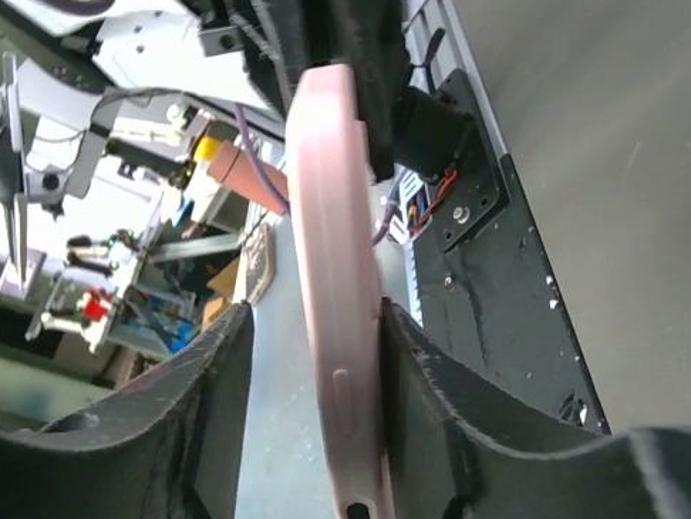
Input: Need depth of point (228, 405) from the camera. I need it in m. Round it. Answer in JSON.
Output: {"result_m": 0.11}
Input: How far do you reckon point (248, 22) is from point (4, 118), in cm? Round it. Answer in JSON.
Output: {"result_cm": 58}
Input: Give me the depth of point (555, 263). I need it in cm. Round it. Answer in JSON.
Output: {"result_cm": 34}
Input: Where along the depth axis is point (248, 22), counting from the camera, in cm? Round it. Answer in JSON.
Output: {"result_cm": 18}
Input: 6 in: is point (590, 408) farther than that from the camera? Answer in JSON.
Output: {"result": true}
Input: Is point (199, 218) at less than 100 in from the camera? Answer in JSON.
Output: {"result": true}
